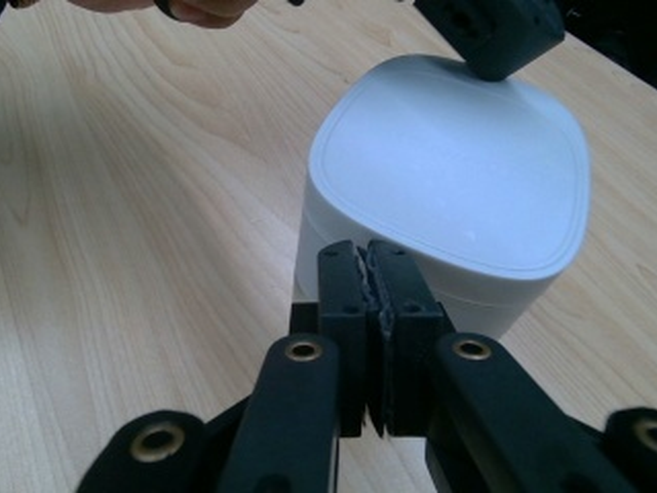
Q: Is the surface at (x=448, y=372) less than 2 inches away from where the picture was taken?
A: No.
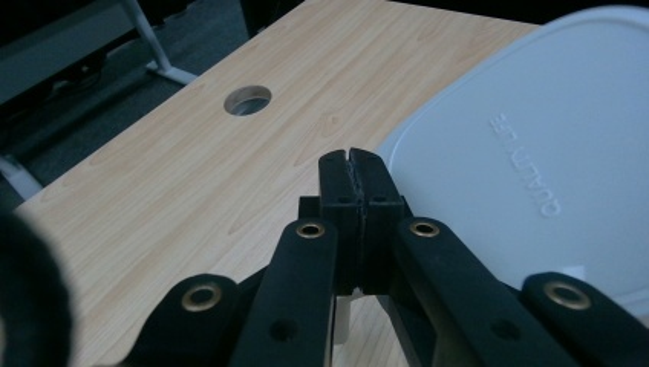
Q: Is the surface at (x=86, y=95) less than 30 inches away from where the picture was taken?
A: No.
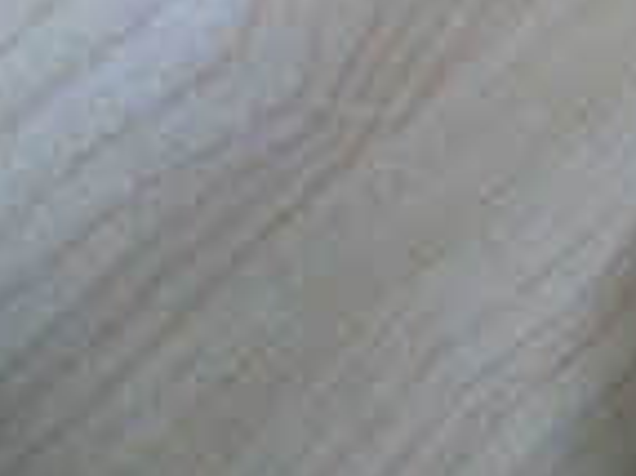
Q: Is the surface at (x=420, y=393) less than 2 inches away from where the picture was taken?
A: No.
